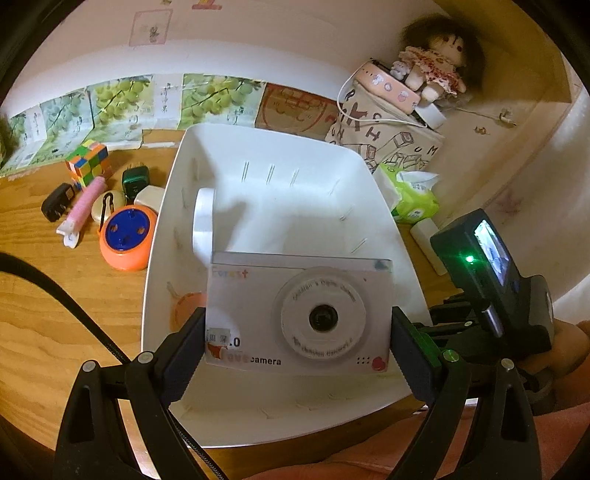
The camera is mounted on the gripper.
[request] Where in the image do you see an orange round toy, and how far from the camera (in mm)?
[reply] x=127, y=238, 182 mm
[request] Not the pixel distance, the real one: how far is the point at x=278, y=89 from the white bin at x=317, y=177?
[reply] 201 mm
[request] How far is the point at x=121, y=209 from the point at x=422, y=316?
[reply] 337 mm
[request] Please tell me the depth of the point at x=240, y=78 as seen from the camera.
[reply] 315 mm
